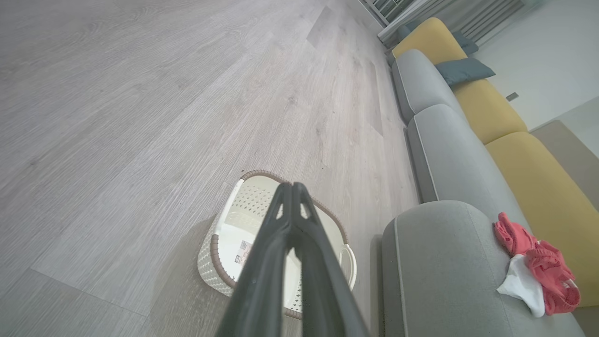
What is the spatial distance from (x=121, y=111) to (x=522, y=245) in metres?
1.042

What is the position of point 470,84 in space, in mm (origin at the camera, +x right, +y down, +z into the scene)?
(1849, -808, 2373)

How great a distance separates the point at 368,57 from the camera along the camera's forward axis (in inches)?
94.84

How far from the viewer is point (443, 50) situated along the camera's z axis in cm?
266.9

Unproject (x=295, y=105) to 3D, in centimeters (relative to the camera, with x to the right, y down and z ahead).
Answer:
(-1.0, -24.4, 100.4)

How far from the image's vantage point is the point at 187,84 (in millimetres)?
683

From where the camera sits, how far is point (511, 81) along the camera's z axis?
96.76 inches

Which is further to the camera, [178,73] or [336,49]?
[336,49]

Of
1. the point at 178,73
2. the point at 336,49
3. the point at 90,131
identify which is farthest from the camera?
the point at 336,49

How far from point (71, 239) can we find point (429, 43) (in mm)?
3412

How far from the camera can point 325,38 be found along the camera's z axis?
178.4 cm

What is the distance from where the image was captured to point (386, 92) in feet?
6.983

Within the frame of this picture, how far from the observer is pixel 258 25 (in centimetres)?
117.0

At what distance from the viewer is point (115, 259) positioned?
15.19 inches

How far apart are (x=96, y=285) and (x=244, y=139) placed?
1.565 ft

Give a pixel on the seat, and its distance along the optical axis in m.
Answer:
(435, 262), 0.604 m

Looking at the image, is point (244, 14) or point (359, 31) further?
point (359, 31)

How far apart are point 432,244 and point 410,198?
2.198 ft
